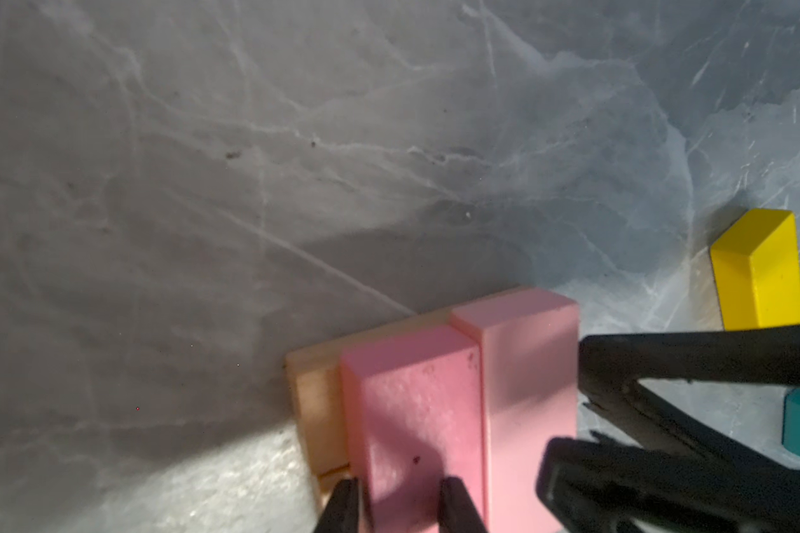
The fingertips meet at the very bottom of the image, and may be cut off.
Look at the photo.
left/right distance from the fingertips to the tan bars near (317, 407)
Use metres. 0.018 metres to the left.
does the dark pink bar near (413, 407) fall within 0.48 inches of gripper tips No.
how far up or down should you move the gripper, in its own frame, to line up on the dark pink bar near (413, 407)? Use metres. 0.021 metres up.
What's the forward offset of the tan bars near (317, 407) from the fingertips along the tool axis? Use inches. 0.5 inches.
